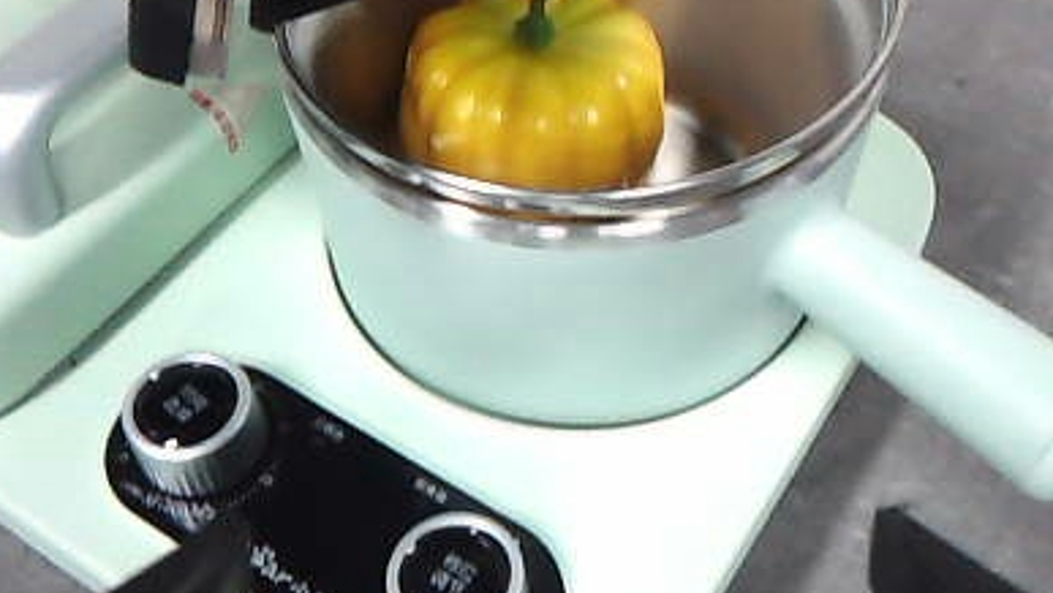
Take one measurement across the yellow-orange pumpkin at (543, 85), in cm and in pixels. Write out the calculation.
True size ≈ 7.7 cm
Edges: (402, 70), (665, 98)
Size in the image = sqrt((665 - 402)^2 + (98 - 70)^2) = 264 px
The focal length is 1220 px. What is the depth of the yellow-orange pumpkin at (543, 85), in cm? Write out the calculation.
Distance = focal length * true size / size in the image = 1220 * 7.7 / 264 = 35.6 cm
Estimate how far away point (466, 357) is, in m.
0.316
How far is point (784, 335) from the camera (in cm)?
33.7
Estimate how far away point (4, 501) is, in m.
0.322
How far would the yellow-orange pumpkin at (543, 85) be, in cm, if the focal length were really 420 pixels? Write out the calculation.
Distance = focal length * true size / size in the image = 420 * 7.7 / 264 = 12.2 cm
